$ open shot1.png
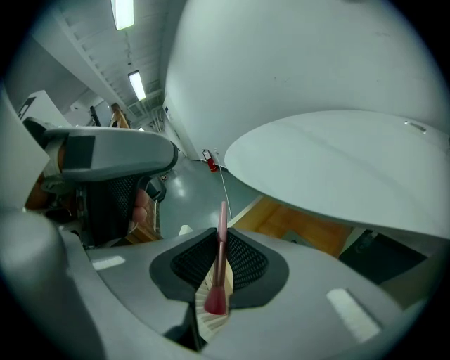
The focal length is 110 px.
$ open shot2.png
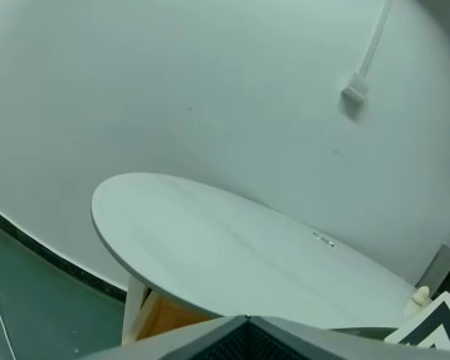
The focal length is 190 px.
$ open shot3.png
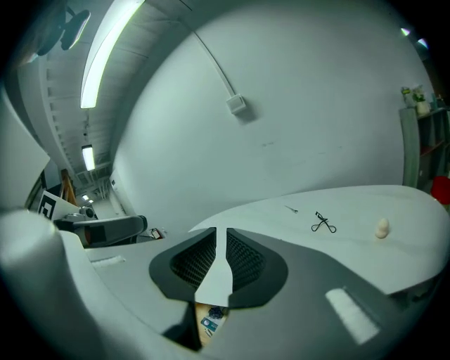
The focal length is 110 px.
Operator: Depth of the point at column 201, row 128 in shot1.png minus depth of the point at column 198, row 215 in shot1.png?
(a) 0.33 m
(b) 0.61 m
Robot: (a) 0.33 m
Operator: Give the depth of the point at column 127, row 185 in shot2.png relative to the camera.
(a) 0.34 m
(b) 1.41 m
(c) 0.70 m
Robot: (a) 0.34 m
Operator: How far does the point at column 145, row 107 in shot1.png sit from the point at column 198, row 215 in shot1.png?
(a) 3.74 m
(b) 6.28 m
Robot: (a) 3.74 m
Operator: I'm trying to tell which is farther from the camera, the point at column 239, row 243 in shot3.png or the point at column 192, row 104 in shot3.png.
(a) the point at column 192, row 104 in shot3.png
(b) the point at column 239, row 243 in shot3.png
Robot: (a) the point at column 192, row 104 in shot3.png
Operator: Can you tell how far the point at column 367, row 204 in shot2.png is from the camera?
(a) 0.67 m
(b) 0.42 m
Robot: (a) 0.67 m
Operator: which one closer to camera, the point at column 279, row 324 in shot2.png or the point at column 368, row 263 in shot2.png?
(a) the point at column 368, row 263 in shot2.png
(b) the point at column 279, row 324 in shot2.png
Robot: (b) the point at column 279, row 324 in shot2.png
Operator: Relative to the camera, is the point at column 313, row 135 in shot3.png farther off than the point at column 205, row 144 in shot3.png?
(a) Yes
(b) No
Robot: (b) No
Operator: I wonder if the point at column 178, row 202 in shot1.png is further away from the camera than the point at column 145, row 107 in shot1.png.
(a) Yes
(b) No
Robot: (b) No
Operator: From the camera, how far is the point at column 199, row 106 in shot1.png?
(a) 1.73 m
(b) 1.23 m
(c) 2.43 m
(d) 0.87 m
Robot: (b) 1.23 m
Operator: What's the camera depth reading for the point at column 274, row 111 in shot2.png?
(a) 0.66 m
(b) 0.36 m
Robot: (a) 0.66 m
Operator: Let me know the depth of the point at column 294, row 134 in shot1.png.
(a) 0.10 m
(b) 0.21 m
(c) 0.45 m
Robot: (b) 0.21 m
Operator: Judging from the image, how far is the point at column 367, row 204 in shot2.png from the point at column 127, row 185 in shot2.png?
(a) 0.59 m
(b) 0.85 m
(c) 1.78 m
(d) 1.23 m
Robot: (b) 0.85 m
